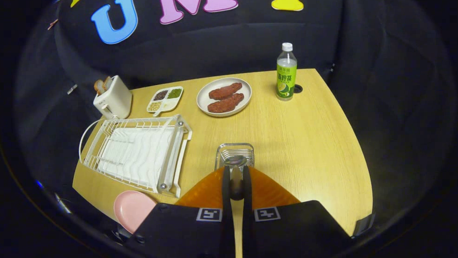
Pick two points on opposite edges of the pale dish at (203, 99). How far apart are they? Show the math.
True size ≈ 20.2 cm
Edges: (197, 97), (251, 97)
Size in the image = 251 - 197 = 54 px
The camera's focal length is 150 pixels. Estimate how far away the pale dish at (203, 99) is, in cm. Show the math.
Depth = focal length * true size / size in the image = 150 * 20.2 / 54 = 56.1 cm
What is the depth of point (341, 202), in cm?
21.8
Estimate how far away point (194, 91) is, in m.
0.621
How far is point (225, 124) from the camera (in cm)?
46.4
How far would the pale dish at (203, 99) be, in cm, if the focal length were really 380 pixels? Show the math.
Depth = focal length * true size / size in the image = 380 * 20.2 / 54 = 142.1 cm
